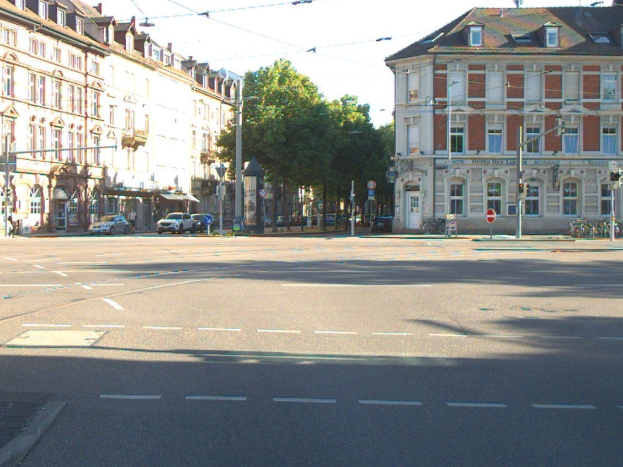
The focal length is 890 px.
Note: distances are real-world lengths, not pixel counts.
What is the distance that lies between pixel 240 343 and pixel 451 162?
50.0 metres

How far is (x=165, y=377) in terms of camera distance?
7729 millimetres

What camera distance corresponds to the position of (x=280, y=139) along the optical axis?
66767 millimetres

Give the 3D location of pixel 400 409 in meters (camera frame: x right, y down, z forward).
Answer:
(0.68, 1.28, 6.91)

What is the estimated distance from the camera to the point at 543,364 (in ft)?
29.8

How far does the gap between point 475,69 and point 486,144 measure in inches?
184

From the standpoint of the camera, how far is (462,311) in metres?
13.2

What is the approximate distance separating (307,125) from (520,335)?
5938cm

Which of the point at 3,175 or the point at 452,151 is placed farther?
the point at 452,151

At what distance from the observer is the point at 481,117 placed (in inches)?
2312

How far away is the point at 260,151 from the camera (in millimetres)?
70840

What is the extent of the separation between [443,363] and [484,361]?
472 mm

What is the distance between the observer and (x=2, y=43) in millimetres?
58447

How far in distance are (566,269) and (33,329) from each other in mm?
14644

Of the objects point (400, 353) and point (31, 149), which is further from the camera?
point (31, 149)

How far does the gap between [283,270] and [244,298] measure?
554 cm

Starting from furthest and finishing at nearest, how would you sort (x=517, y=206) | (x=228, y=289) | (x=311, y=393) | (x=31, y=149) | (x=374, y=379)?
(x=31, y=149)
(x=517, y=206)
(x=228, y=289)
(x=374, y=379)
(x=311, y=393)

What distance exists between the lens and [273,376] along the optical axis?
7.95 meters

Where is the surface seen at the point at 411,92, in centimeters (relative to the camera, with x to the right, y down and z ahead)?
(728, -976, 6512)

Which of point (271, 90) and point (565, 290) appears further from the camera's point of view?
point (271, 90)

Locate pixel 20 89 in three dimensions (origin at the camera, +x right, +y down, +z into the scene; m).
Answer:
(-20.52, -9.71, 61.28)

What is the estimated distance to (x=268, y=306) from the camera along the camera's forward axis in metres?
13.2

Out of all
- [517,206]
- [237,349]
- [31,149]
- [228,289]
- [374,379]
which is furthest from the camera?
[31,149]
